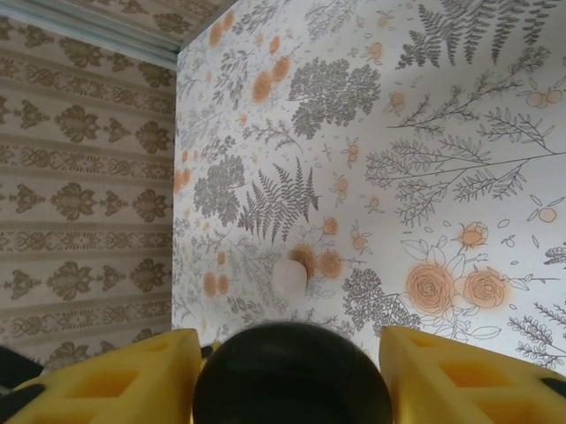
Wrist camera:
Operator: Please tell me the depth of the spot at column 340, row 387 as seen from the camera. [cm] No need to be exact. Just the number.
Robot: 8
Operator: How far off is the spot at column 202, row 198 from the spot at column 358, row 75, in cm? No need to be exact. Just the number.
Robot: 33
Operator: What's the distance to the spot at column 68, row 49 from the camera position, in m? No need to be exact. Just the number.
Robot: 0.62
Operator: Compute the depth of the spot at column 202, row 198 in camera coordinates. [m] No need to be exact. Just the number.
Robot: 0.57
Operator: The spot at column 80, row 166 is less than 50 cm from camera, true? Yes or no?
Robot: No
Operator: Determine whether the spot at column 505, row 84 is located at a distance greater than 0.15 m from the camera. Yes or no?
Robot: Yes
